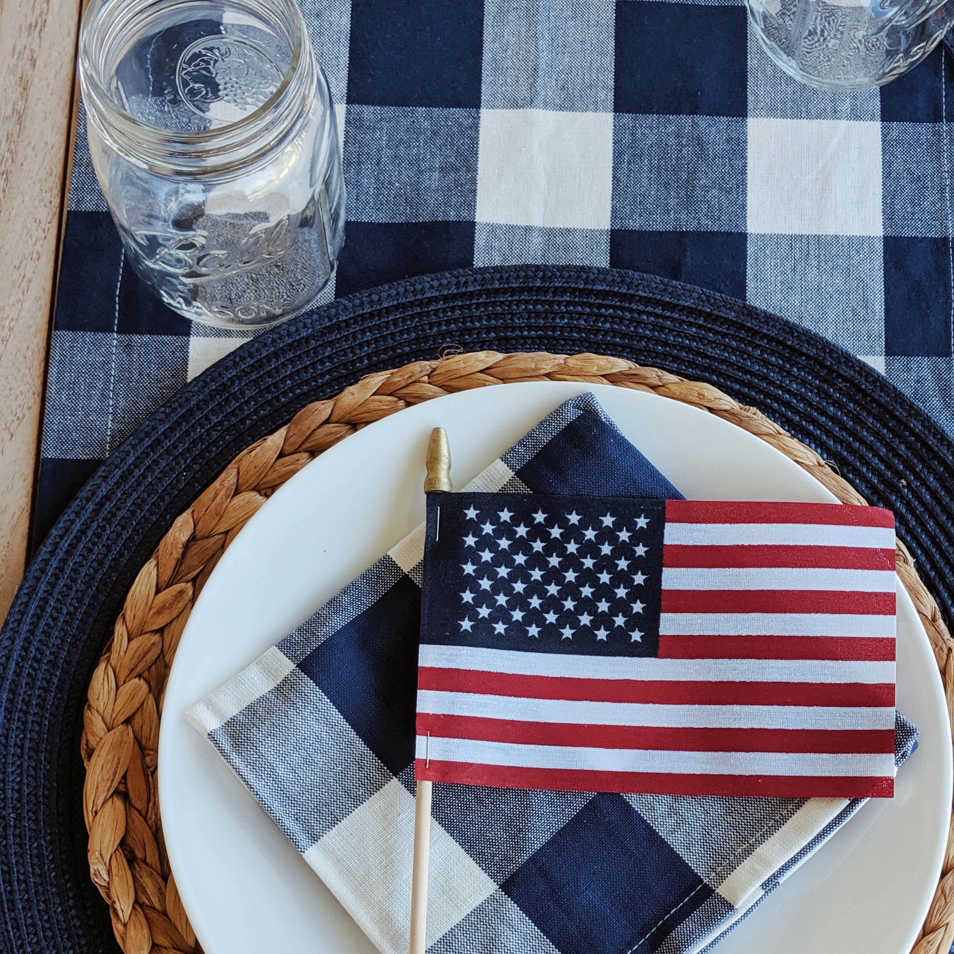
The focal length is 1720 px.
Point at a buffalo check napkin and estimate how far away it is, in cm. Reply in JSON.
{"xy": [501, 852], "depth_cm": 56.2}
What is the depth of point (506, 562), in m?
0.570
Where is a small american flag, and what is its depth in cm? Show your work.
Pixel: (656, 648)
Endpoints: (420, 635), (896, 657)
Size in the image = √((896 - 420)² + (657 - 635)²) = 477 px
Actual size ≈ 15.6 cm
Depth = focal length × actual size / size in the image = 1720 × 15.6 / 477 = 56.3 cm
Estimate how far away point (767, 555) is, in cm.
56.3
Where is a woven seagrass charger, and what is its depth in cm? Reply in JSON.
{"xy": [182, 951], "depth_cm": 58.6}
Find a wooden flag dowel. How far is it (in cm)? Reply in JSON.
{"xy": [416, 916], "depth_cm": 54.9}
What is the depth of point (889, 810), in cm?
56.7
